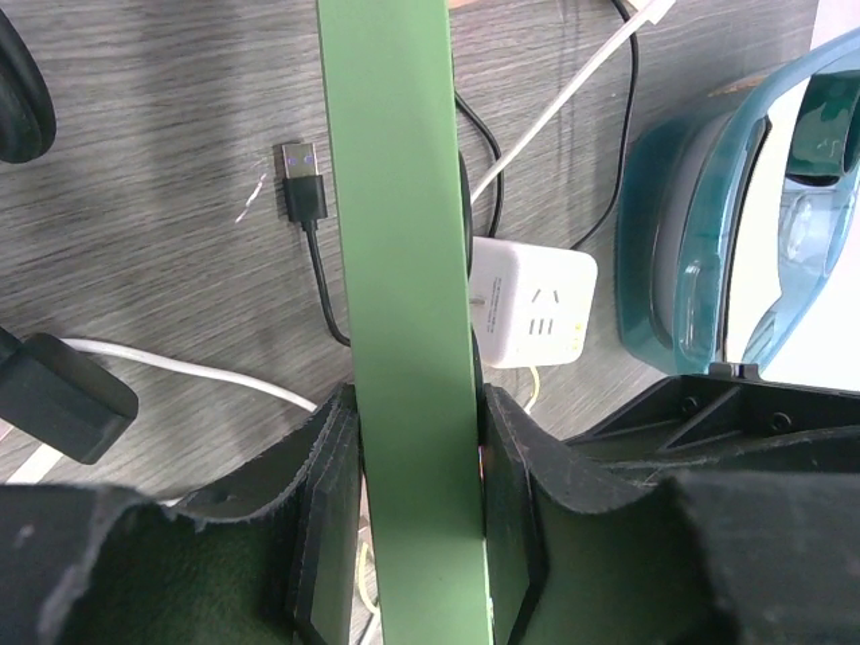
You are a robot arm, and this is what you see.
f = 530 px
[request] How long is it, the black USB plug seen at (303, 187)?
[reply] about 3.2 centimeters
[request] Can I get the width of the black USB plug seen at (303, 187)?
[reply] about 1.5 centimeters
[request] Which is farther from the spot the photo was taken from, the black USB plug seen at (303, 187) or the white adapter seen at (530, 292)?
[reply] the white adapter
